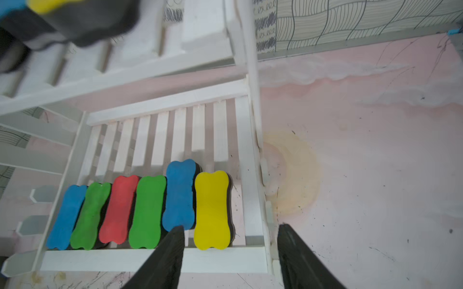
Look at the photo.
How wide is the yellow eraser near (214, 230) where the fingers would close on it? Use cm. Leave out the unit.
3.7
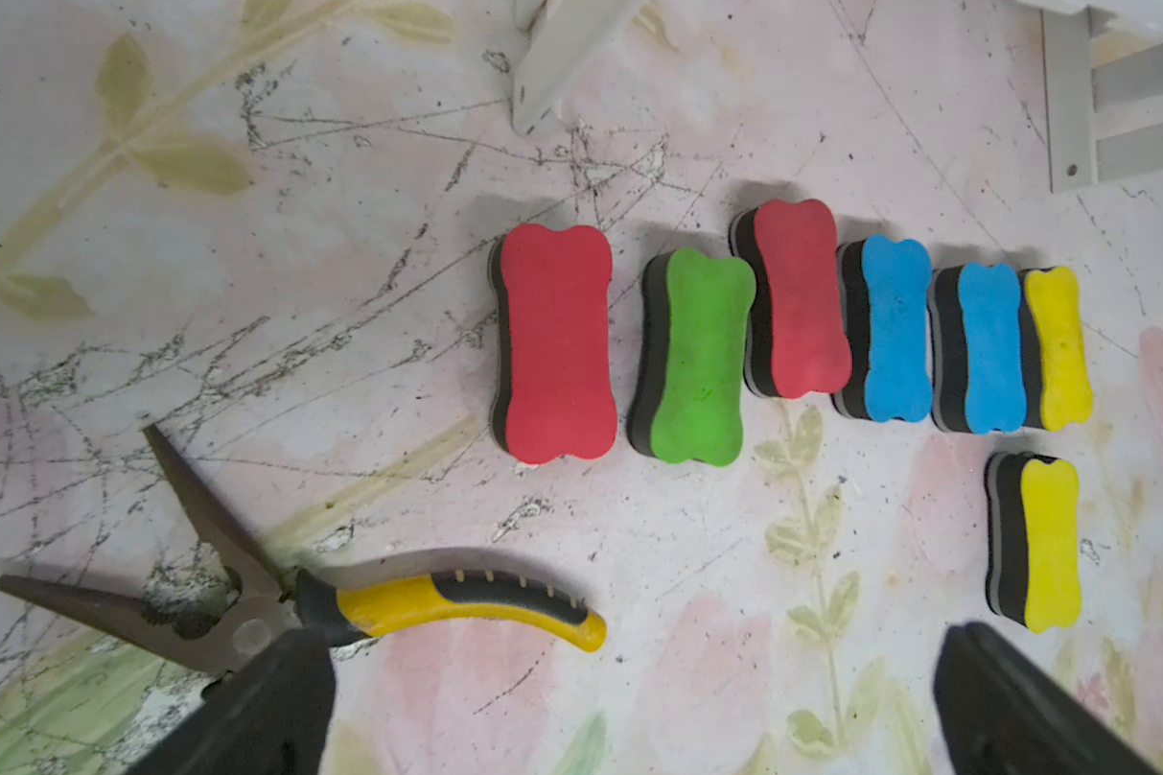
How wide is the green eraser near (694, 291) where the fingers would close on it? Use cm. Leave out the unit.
3.7
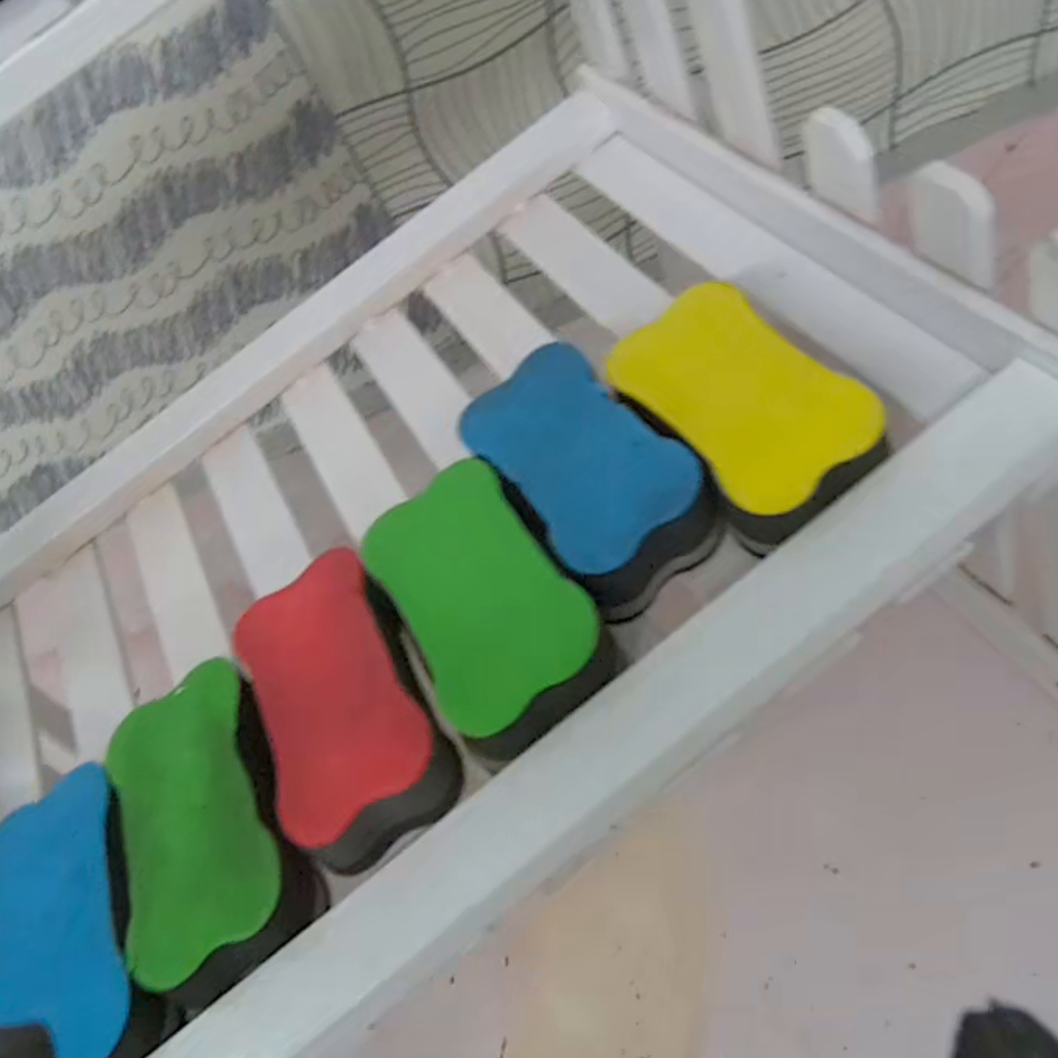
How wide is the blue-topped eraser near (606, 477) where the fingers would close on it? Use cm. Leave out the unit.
3.4
